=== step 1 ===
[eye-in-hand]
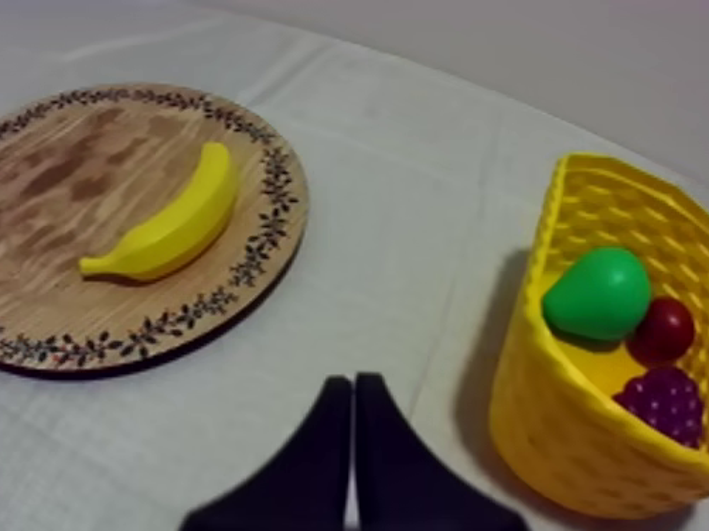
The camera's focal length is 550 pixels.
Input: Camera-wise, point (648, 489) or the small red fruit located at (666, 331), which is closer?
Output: point (648, 489)
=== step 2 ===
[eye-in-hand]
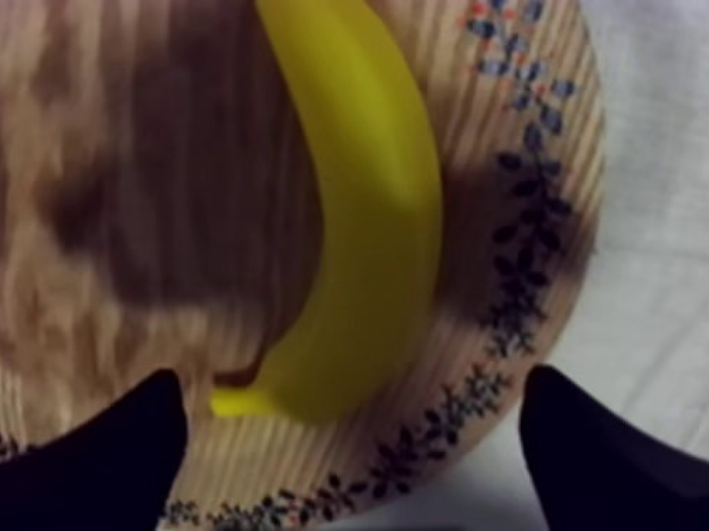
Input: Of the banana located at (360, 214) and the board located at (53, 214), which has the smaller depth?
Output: the banana
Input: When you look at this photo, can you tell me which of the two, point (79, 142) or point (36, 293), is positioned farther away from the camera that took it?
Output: point (36, 293)
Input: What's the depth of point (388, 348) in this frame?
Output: 15.0 cm
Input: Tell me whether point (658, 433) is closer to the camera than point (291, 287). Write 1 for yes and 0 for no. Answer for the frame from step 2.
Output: 0
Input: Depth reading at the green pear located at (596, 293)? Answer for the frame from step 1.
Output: 33.1 cm
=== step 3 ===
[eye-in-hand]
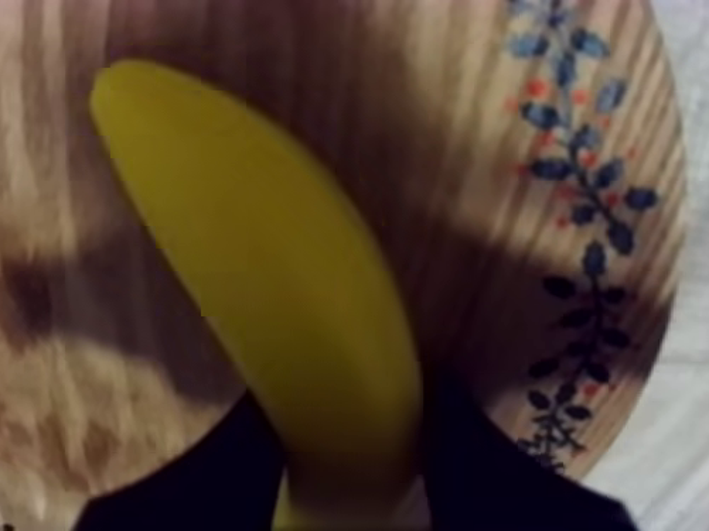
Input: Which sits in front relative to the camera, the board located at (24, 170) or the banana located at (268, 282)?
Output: the banana
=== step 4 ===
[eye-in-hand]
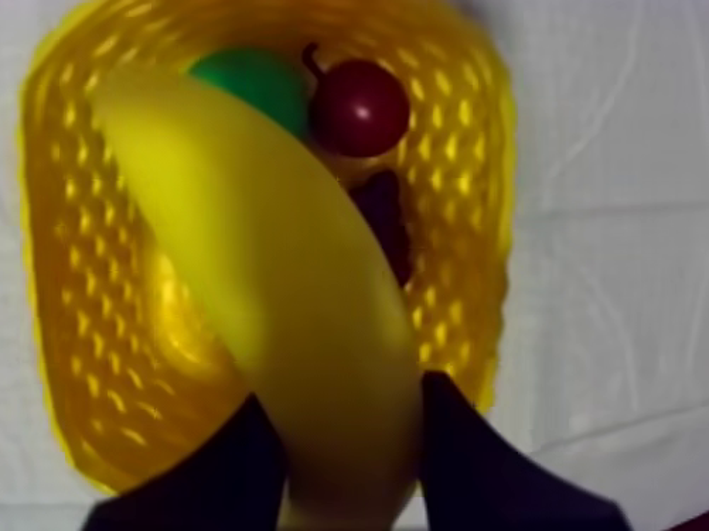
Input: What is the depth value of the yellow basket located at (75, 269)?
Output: 19.9 cm
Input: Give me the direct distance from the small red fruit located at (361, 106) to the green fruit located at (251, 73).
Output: 5.1 cm
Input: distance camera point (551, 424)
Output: 33.7 cm
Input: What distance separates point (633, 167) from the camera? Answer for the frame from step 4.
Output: 30.1 cm
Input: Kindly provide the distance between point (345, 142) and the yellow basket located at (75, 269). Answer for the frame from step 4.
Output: 12.8 cm
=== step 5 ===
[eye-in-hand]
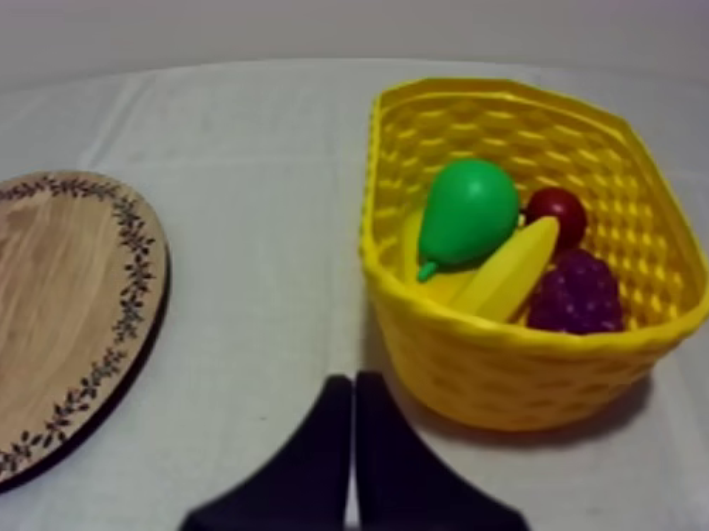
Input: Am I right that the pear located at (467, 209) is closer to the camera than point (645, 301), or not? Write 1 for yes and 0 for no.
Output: 0
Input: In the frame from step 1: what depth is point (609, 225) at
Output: 37.0 cm
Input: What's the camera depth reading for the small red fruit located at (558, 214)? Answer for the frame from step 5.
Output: 35.5 cm
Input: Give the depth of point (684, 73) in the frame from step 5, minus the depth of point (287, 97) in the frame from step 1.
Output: 10.4 cm
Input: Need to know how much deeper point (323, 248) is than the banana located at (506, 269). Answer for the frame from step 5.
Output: 6.1 cm
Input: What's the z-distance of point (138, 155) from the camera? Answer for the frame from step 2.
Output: 15.7 cm
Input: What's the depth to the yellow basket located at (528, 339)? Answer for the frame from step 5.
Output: 20.0 cm
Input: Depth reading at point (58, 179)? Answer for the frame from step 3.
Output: 11.2 cm
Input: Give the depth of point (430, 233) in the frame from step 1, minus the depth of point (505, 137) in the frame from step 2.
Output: 26.7 cm
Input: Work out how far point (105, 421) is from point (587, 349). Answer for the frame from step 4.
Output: 28.1 cm
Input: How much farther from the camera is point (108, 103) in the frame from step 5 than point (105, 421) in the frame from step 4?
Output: 34.2 cm
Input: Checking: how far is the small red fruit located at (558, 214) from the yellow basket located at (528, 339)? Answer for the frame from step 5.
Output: 18.2 cm
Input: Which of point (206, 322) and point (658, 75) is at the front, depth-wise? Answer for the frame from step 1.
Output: point (206, 322)
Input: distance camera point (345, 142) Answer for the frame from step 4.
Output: 24.1 cm
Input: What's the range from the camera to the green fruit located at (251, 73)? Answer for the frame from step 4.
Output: 20.8 cm
